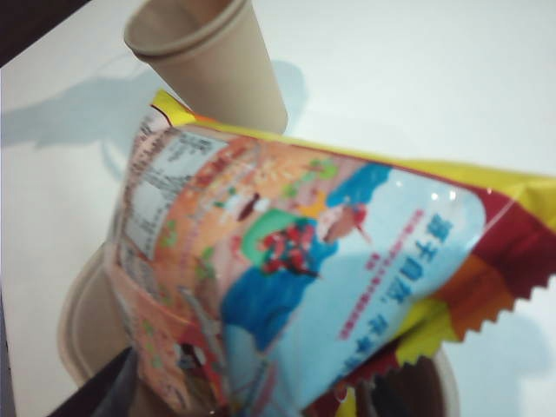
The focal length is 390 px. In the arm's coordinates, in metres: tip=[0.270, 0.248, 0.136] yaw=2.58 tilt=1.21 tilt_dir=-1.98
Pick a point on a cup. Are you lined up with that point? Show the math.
Cup: pixel (203, 45)
Where the gripper would land if lowered straight down: (246, 360)
Gap right in the image ≈ -0.040 m
Gap up in the image ≈ 0.161 m
Image right, in the arm's axes = (cos(yaw), sin(yaw)) = (cos(2.58), sin(2.58)) = (-0.846, 0.533)
Image up, in the arm's axes = (-sin(yaw), cos(yaw)) = (-0.533, -0.846)
Move = gap right · image right + gap up · image up = -0.040 · (-0.846, 0.533) + 0.161 · (-0.533, -0.846) = (-0.052, -0.158) m
Target = tip + move = (0.270, 0.248) + (-0.052, -0.158) = (0.218, 0.090) m
Length of the move = √((-0.052)² + (-0.158)²) = 0.166 m
Lined up (within 0.02 m)? 0.166 ≥ 0.02, so no
